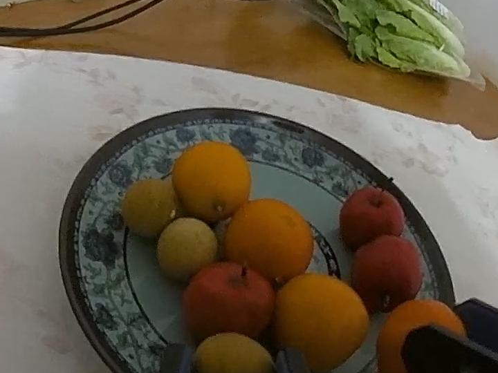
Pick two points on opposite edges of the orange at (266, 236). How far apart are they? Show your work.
Real size ≈ 3.4 cm
Edges: (231, 219), (311, 258)
Size in the image = √((311 − 231)² + (258 − 219)²) = 89 px
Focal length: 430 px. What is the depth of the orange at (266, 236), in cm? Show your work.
Depth = focal length × real size / size in the image = 430 × 3.4 / 89 = 16.4 cm
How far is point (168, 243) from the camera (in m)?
0.152
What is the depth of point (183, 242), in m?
0.151
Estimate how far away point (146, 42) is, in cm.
30.1
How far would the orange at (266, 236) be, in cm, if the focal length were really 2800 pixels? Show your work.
Depth = focal length × real size / size in the image = 2800 × 3.4 / 89 = 107.0 cm
